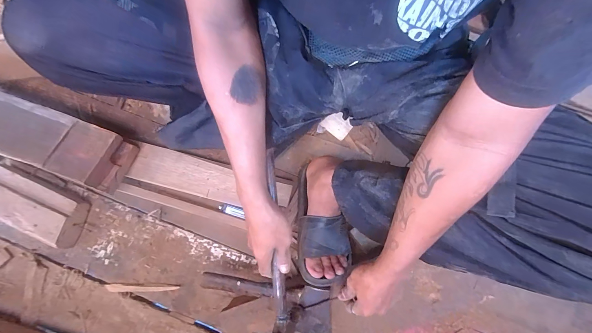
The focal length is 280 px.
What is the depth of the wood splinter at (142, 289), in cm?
64.3
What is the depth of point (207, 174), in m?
0.626
